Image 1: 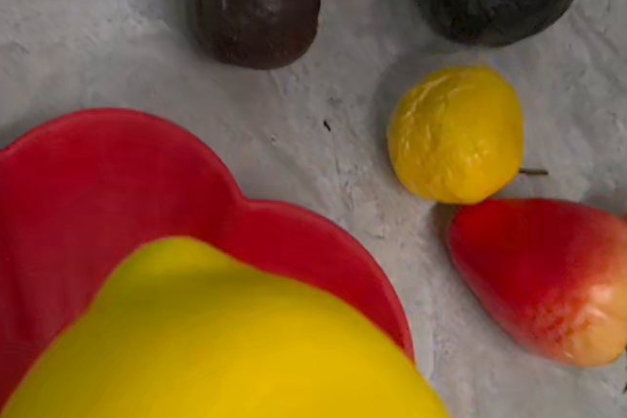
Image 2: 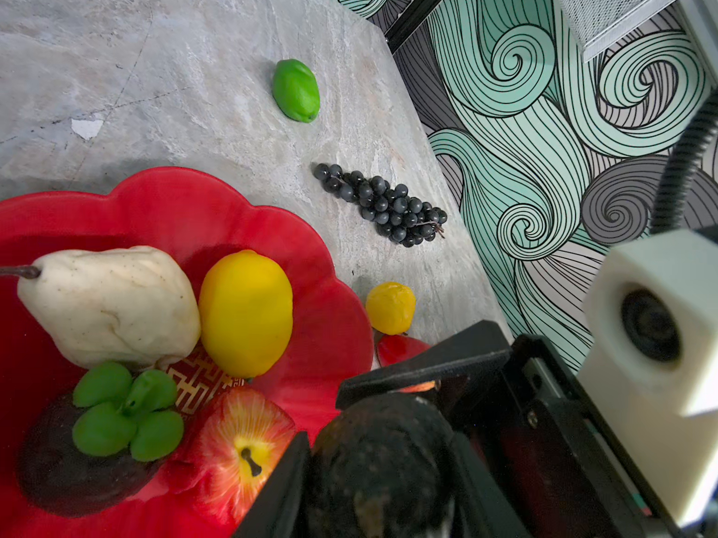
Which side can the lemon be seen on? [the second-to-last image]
Right.
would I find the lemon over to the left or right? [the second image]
Left.
